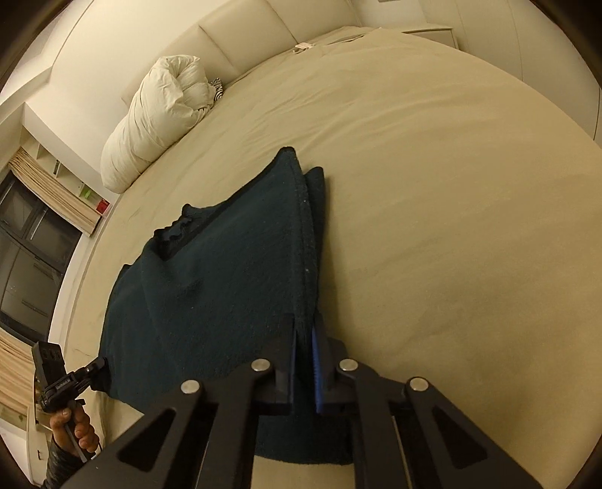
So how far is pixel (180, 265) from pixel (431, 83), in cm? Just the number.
43.5
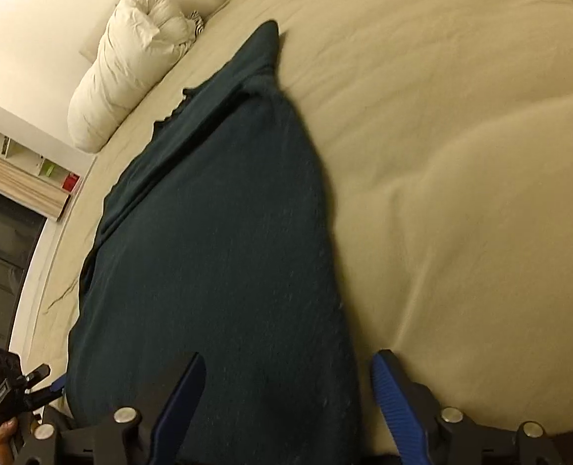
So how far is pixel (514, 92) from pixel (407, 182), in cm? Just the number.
8.8
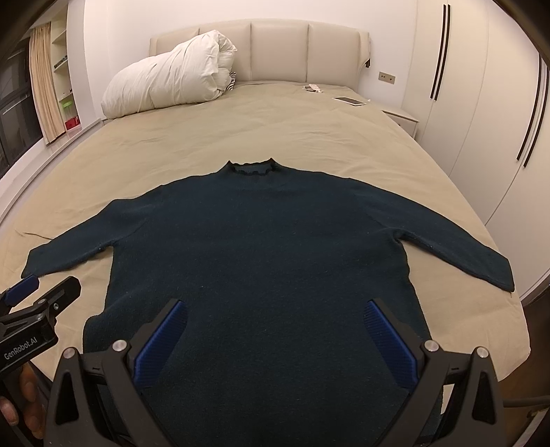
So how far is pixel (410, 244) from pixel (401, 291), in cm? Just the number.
10.7
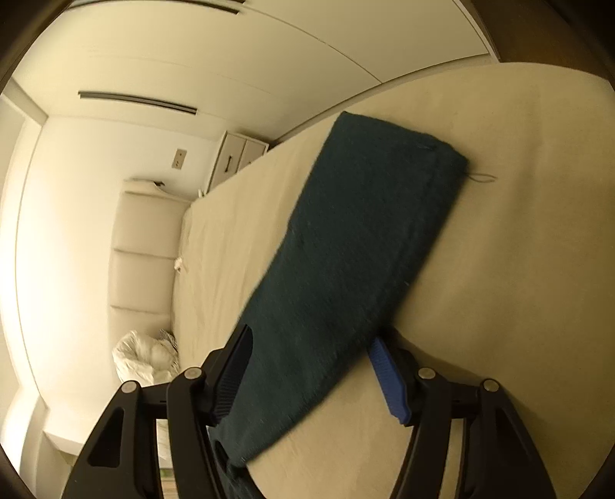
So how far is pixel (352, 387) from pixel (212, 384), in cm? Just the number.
8.9
